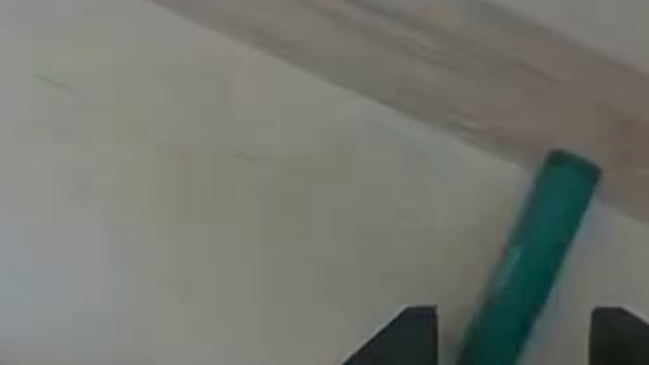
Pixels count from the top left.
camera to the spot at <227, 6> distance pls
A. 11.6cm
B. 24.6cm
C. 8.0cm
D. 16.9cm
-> A
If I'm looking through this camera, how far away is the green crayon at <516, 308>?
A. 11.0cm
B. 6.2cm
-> A
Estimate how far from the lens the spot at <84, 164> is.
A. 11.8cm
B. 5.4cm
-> A
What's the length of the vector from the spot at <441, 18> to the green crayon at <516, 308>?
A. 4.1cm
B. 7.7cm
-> A
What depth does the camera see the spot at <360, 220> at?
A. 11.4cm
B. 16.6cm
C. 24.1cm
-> A
